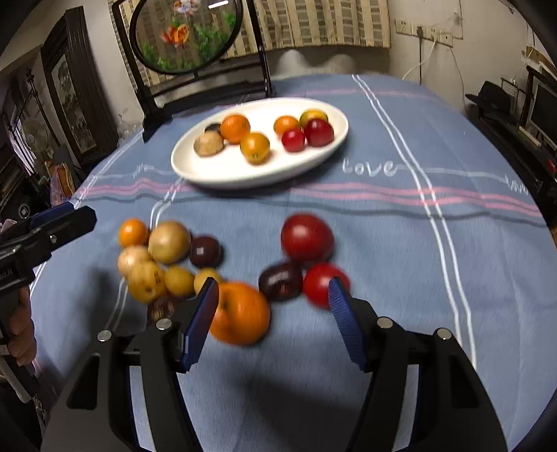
Question: From the camera, how far is the point at 225,83, in meters? Round it.
Answer: 0.99 meters.

Question: Who is nearer to the camera, the red fruit at 322,285 or the point at 153,250?
Answer: The red fruit at 322,285.

Question: Of the two, the point at 283,52 and the big orange at 241,313, which one is farther back?
Answer: The point at 283,52.

Question: Please tell me the depth of the point at 211,130 as seen from the camera. Give it in meters. Round it.
Answer: 0.32 meters.

Question: Tell me how far into the scene the point at 314,197 sits, measured from the camera. Give it in meters. Round it.
Answer: 0.21 meters.

Question: At what distance from the camera does the point at 201,209 appear, in meters? Round it.
Answer: 0.23 meters.

